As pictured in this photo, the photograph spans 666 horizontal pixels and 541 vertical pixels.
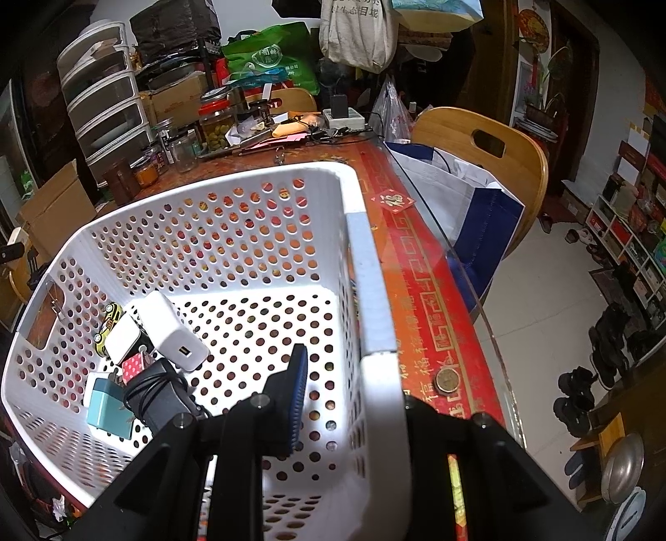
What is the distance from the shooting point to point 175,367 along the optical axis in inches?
7.35

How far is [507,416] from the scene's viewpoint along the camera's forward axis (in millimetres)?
152

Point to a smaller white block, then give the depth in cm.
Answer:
(123, 337), 17.9 cm

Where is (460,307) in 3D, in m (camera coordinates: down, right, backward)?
(0.021, 0.124, -0.224)

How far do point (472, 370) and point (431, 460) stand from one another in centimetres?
15.9

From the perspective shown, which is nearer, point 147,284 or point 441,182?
point 147,284

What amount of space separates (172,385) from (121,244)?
0.527 ft

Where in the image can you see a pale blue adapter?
[106,408]

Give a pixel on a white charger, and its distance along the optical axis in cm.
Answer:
[171,329], 15.6 cm

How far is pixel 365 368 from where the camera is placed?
70 millimetres

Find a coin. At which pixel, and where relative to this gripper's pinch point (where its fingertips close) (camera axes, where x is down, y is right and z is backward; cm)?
(446, 380), offset (3.7, 9.0, -4.7)

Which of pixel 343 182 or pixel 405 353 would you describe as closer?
pixel 343 182

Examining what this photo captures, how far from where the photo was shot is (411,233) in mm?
297

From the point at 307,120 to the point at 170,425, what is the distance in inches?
26.57

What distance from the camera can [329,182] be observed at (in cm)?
15.8

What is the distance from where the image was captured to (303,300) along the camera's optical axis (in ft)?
0.752

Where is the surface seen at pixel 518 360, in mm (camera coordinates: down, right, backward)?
(334, 848, -892)

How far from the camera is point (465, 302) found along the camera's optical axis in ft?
0.746

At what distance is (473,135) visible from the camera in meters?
0.463

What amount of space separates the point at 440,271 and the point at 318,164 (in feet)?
0.559

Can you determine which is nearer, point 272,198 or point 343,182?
point 343,182
